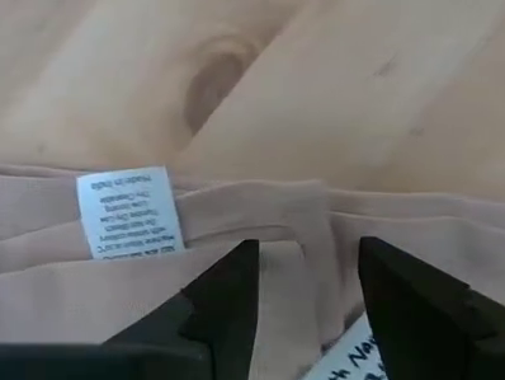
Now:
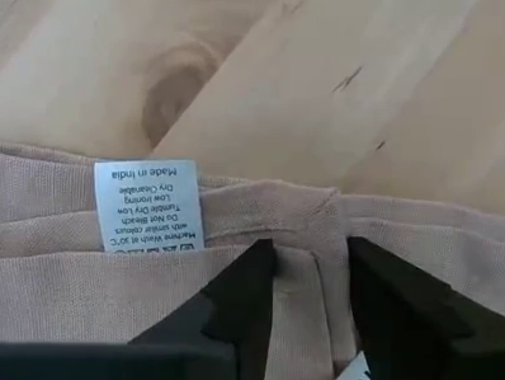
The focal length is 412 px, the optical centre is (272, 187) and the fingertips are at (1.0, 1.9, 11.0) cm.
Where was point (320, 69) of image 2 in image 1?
[356, 58]
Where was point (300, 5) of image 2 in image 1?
out of view
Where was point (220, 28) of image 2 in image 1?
[261, 19]
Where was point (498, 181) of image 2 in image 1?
out of view
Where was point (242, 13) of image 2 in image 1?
[284, 4]
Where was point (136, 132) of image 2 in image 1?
[176, 123]
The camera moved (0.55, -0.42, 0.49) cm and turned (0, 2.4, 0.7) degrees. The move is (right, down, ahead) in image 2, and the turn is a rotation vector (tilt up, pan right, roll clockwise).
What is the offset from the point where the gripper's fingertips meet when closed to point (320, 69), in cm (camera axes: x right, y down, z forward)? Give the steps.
Same point in image 1: (356, 58)
Lens distortion: small
Corrected for the turn = (356, 58) rotated by (0, -2.4, -0.7) degrees = (337, 58)
Disparity in x = 337 − 320 = 17 px
Pixels from centre = 337 − 272 = 65 px
Depth = (focal length × move right − pixels from centre × move ahead) / disparity = (412 × 0.55 − 65 × 0.49) / 17 = (226.6 − 31.85) / 17 = 194.75 / 17 = 11.5 cm
Right of the camera = (x − centre x) × depth / focal length = (320 − 272) × 11.5 / 412 = 1.3 cm
Down from the camera = (y − centre y) × depth / focal length = (69 − 187) × 11.5 / 412 = -3.3 cm
Offset = (right, down, depth) − fingertips = (1.3, -3.3, 11.5) − (1.0, 1.9, 11.0) = (0.3, -5.2, 0.5) cm
Between the fingers? no
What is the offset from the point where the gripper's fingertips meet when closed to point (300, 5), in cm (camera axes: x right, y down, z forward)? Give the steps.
Same point in image 1: out of view, so can't triangulate
Estimated depth ≈ 11.0 cm
Right of the camera = (x − centre x) × depth / focal length = (300 − 272) × 11.0 / 412 = 0.7 cm
Down from the camera = (y − centre y) × depth / focal length = (5 − 187) × 11.0 / 412 = -4.9 cm
Offset = (right, down, depth) − fingertips = (0.7, -4.9, 11.0) − (1.0, 1.9, 11.0) = (-0.3, -6.8, 0.0) cm
Between the fingers? no
